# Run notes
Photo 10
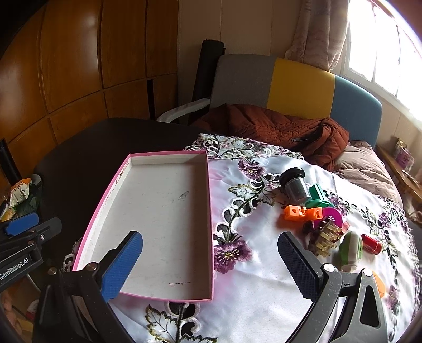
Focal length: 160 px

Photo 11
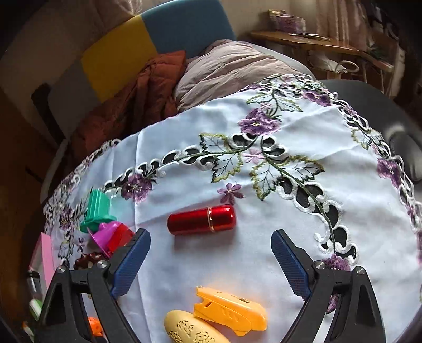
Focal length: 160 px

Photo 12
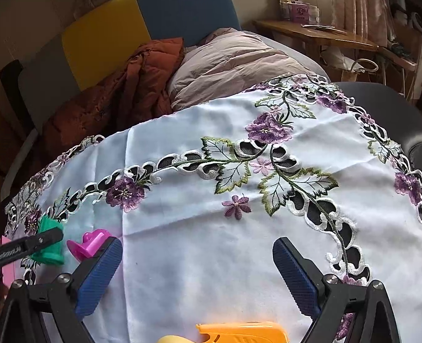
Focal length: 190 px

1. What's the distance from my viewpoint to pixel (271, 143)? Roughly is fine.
I'd say 24 centimeters.
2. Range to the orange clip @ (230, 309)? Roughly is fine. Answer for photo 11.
Approximately 10 centimeters.
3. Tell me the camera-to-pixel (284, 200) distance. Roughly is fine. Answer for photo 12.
Close to 18 centimeters.
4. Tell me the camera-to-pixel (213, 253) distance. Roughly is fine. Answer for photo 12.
About 16 centimeters.
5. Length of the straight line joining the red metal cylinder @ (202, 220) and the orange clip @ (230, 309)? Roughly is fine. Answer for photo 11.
Close to 9 centimeters.
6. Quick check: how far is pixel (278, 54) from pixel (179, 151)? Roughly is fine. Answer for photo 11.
Approximately 51 centimeters.
